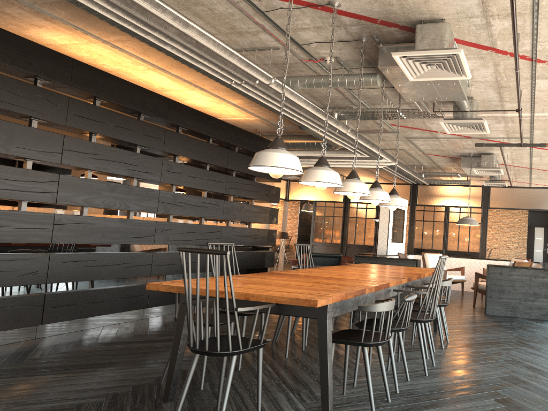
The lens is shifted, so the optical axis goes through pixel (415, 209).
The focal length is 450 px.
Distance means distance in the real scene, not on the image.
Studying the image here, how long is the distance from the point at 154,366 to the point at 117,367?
0.26 m

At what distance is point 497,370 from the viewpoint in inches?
162

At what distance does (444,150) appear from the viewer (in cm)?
945

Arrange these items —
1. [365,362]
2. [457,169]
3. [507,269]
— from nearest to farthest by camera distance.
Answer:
[365,362] < [507,269] < [457,169]

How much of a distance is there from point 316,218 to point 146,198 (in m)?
8.78

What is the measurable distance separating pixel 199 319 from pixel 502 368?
9.12 feet

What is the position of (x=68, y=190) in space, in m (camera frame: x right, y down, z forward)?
(-3.44, -0.19, 4.42)

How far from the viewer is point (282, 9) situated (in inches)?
154

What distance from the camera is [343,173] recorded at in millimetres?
13778

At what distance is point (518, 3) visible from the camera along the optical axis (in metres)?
3.59

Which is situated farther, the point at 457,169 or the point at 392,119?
the point at 457,169

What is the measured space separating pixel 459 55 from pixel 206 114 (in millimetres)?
4137

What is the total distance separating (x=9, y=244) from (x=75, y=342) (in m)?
1.06

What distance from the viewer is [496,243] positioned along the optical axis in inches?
642

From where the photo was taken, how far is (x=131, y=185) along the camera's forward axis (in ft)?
16.8

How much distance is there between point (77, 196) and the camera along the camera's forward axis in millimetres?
4513

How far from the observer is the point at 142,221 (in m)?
5.28

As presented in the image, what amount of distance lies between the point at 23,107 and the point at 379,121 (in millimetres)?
4525

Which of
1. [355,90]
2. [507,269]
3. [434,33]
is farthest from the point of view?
[507,269]

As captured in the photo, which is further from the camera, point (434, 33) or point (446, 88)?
point (446, 88)

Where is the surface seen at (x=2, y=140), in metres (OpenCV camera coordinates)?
(-3.57, -0.60, 3.85)

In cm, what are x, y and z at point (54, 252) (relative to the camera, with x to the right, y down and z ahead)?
(-354, 42, 437)

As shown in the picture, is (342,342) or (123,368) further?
(123,368)
